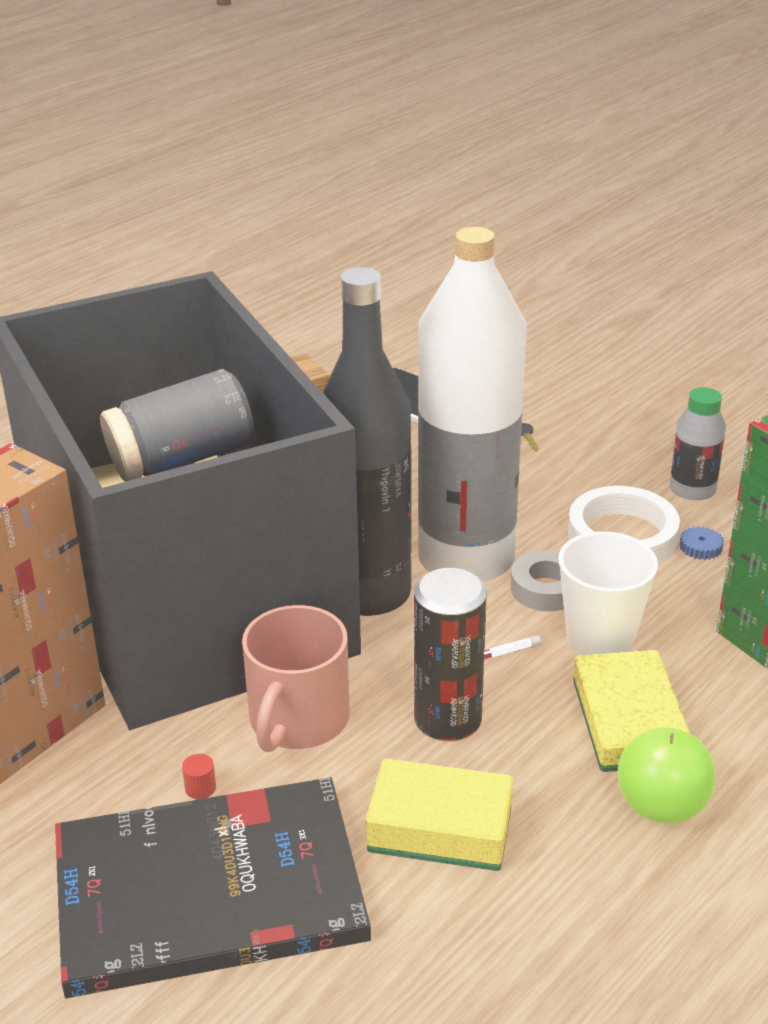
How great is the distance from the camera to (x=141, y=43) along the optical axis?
8.335ft

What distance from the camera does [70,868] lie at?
97.3 cm

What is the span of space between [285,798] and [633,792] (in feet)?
0.81

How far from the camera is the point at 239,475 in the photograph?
40.35 inches

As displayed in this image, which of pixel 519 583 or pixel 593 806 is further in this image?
pixel 519 583

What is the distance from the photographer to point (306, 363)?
147.0 centimetres

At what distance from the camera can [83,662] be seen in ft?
3.57

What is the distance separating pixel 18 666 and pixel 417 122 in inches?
55.27

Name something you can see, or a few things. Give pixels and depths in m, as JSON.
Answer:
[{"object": "cup", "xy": [605, 608], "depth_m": 1.122}, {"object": "gear", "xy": [701, 543], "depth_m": 1.280}]

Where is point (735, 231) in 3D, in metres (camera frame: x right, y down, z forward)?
(0.459, -0.366, 1.853)

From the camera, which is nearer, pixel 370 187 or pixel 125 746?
pixel 125 746

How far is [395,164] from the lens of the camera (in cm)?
205.6

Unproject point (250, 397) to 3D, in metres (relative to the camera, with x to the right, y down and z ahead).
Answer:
(-0.116, -0.099, 1.233)

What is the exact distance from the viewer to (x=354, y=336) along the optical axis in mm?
1088

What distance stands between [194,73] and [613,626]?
1.60m

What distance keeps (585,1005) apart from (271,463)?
427mm

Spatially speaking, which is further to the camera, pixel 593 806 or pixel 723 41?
pixel 723 41

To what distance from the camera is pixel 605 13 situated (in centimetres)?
265.7
